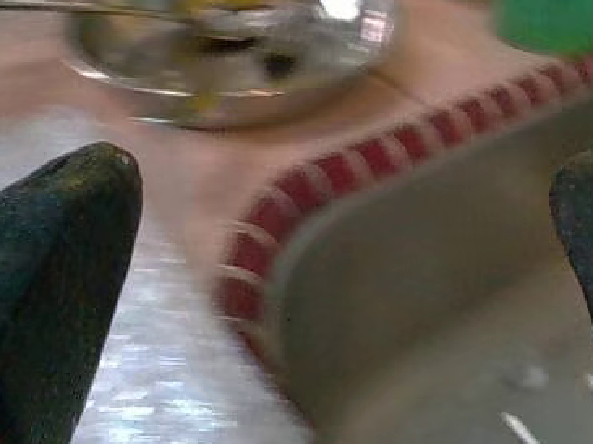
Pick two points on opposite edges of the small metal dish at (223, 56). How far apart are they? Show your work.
Physical size ≈ 13.0 cm
Edges: (108, 84), (400, 14)
Size in the image = √((400 - 108)² + (84 - 14)²) = 300 px
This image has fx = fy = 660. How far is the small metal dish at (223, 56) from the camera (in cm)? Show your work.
Depth = focal length × physical size / size in the image = 660 × 13.0 / 300 = 28.6 cm
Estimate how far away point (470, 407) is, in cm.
33.0
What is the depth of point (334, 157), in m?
0.261
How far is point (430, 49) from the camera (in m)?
0.331
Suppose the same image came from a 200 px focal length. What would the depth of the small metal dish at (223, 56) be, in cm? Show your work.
Depth = focal length × physical size / size in the image = 200 × 13.0 / 300 = 8.7 cm
